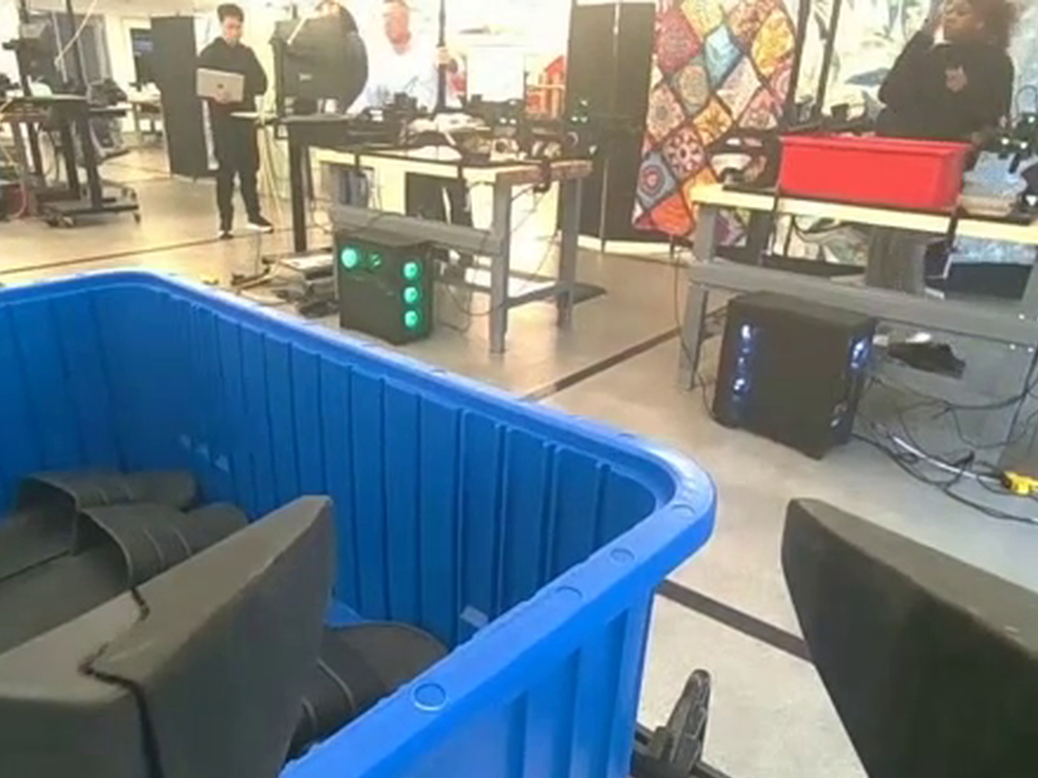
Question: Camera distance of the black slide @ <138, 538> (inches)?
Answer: ~20.4 inches

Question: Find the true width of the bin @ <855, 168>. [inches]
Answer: ~8.4 inches

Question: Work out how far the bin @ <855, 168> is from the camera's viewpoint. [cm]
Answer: ~256.5 centimeters

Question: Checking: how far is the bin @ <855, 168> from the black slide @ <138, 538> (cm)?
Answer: ~270.0 centimeters

